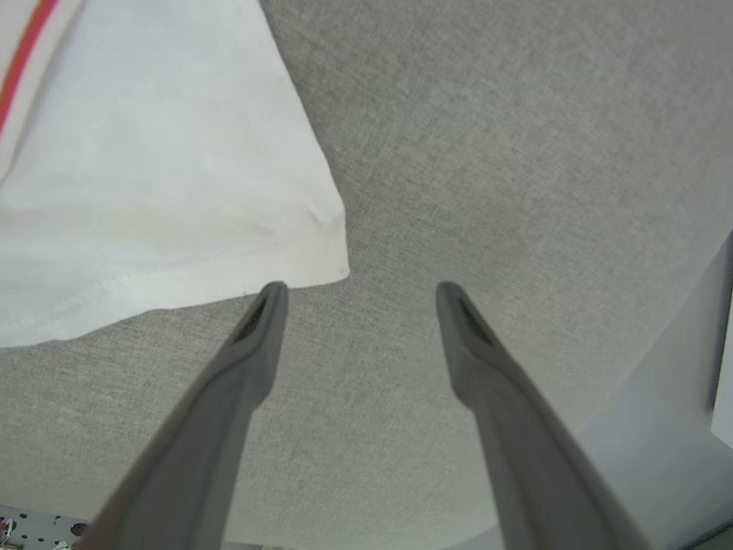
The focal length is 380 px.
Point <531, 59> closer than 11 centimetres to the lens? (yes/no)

No.

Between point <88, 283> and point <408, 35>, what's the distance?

146 millimetres.

